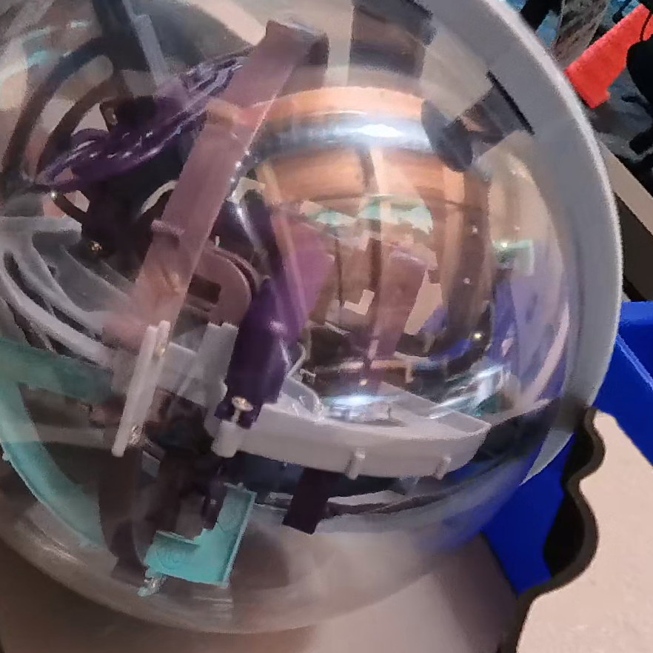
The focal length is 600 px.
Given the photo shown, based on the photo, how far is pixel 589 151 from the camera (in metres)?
0.111

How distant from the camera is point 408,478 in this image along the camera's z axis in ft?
0.359

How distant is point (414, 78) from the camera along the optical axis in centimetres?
10.8

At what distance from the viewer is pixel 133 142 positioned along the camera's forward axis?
0.102 metres

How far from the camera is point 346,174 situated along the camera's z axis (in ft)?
0.342

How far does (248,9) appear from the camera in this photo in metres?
0.104

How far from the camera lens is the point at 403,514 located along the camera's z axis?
0.113 m

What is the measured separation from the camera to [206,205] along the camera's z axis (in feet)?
0.320
